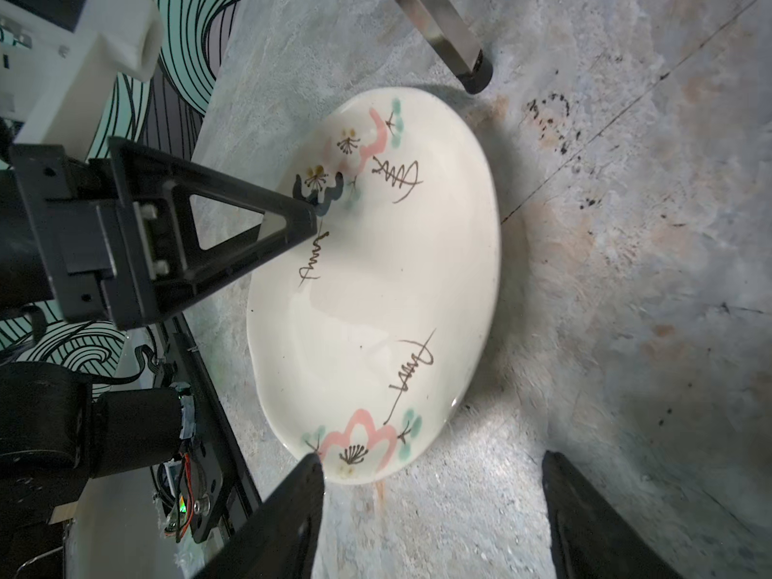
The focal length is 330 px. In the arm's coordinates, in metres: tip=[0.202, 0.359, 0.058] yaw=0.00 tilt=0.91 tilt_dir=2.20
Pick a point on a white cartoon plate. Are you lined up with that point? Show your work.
White cartoon plate: pixel (371, 308)
Going straight down, the gripper lands at: (503, 438)
Gap right in the image: about -0.073 m
Gap up in the image: about 0.057 m
Image right, in the arm's axes = (cos(yaw), sin(yaw)) = (cos(0.00), sin(0.00)) = (1.000, 0.000)
Image up, in the arm's axes = (-sin(yaw), cos(yaw)) = (0.000, 1.000)
Move = gap right * image right + gap up * image up = -0.073 * (1.000, 0.000) + 0.057 * (0.000, 1.000) = (-0.073, 0.057) m
Goal = tip + move = (0.202, 0.359) + (-0.073, 0.057) = (0.129, 0.416) m
Distance to move = sqrt((-0.073)^2 + 0.057^2) = 0.093 m
Lined up (within 0.02 m)? 0.093 >= 0.02, so no
